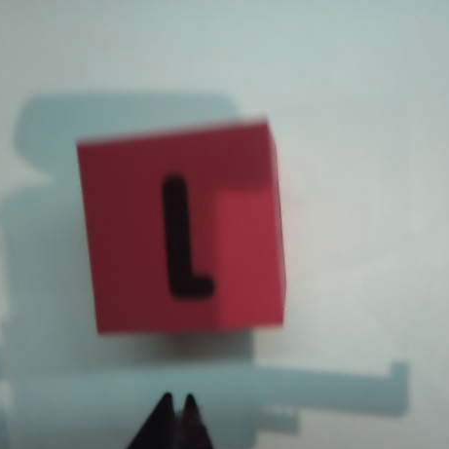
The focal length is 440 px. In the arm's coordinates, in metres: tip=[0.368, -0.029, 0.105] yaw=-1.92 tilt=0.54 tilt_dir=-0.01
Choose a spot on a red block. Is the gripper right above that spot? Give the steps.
Red block: at (181, 234)
Going straight down, the gripper lands at: (232, 337)
Gap right in the picture ≈ -0.005 m
Gap up in the picture ≈ 0.038 m
Picture right, in the arm's axes = (cos(yaw), sin(yaw)) = (cos(-1.92), sin(-1.92)) = (-0.342, -0.940)
Picture up, in the arm's axes = (-sin(yaw), cos(yaw)) = (0.940, -0.342)
Move = gap right × picture right + gap up × picture up = -0.005 × (-0.342, -0.940) + 0.038 × (0.940, -0.342) = (0.037, -0.008) m
Target = tip + move = (0.368, -0.029) + (0.037, -0.008) = (0.405, -0.037) m
Distance to move = √(0.037² + (-0.008)²) = 0.038 m
Lined up (within 0.02 m)? 0.038 ≥ 0.02, so no
